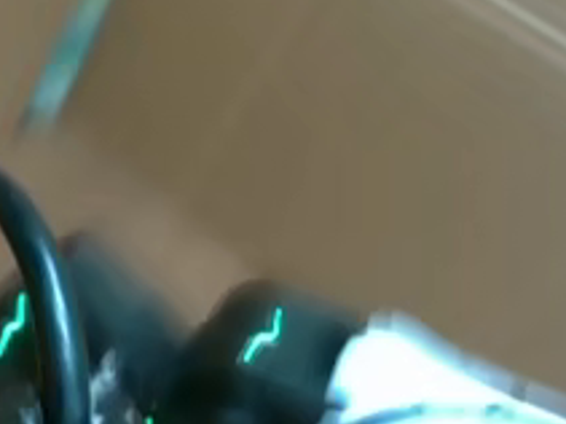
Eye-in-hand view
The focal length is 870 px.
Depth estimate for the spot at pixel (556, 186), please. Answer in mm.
Roughly 967 mm from the viewpoint.
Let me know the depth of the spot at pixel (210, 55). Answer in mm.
It's 1047 mm away.
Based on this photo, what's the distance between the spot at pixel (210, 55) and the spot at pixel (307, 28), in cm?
About 12.6 cm.
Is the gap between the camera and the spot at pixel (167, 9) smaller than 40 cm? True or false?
false
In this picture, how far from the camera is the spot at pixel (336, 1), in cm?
About 96.8 cm.
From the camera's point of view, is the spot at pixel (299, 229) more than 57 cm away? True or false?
true
